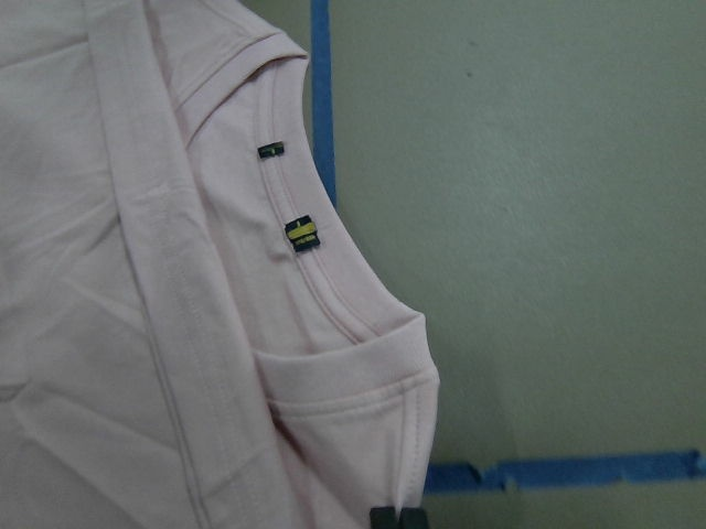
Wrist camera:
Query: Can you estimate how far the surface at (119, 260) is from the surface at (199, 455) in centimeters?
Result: 9.6 centimetres
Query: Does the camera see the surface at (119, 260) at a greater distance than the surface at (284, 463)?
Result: yes
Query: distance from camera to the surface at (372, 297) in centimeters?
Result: 20.5 centimetres
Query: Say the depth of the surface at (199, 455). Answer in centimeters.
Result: 18.8 centimetres
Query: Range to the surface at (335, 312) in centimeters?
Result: 20.4 centimetres
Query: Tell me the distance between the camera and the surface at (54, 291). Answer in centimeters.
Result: 22.6 centimetres
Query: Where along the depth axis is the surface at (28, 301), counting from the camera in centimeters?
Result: 22.4 centimetres
